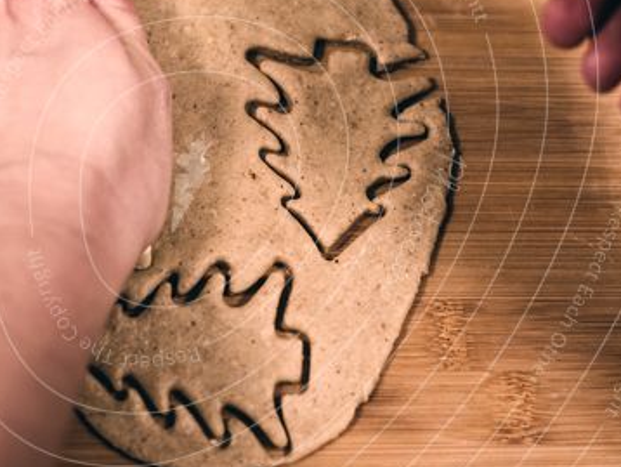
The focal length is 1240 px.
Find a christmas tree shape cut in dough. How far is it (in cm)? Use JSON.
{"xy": [339, 134], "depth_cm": 42.9}
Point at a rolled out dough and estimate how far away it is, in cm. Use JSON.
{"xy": [266, 190], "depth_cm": 42.5}
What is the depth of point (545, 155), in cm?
43.5
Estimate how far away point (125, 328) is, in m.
0.420
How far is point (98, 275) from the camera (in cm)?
41.8
